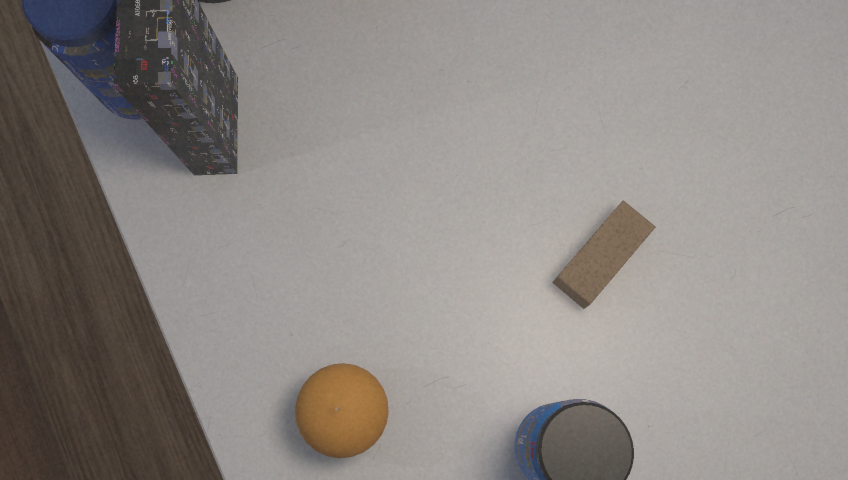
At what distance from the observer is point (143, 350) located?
1325mm

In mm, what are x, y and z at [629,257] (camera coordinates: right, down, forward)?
(159, 14, 667)

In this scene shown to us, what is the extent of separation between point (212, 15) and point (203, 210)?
17.3cm

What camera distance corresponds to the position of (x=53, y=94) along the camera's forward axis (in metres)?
1.41

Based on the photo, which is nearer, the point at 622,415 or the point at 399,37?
the point at 622,415

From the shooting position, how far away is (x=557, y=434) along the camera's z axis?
545 millimetres

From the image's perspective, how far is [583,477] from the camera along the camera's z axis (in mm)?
539

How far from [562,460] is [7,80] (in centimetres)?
123.6

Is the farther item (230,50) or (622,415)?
(230,50)

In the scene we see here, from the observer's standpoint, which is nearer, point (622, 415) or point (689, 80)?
point (622, 415)

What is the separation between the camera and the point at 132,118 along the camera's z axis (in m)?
0.71

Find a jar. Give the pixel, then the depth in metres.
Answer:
[574, 443], 0.544 metres

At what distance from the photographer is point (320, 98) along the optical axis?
724mm

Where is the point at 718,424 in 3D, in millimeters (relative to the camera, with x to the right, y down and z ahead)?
(228, 143, 667)

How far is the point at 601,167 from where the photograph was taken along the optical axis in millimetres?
712

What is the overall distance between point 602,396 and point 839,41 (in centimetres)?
36.9

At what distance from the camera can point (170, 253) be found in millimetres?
695

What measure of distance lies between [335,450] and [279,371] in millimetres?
93
